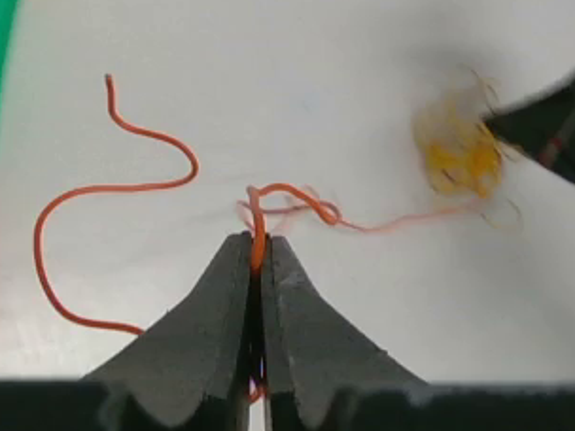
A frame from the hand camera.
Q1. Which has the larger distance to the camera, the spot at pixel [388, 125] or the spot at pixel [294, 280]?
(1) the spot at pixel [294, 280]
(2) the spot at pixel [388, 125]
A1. (2) the spot at pixel [388, 125]

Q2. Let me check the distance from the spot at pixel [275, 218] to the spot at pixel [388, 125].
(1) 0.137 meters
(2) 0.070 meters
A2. (1) 0.137 meters

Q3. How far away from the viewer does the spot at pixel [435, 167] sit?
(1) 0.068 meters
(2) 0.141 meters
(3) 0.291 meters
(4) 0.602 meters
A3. (4) 0.602 meters

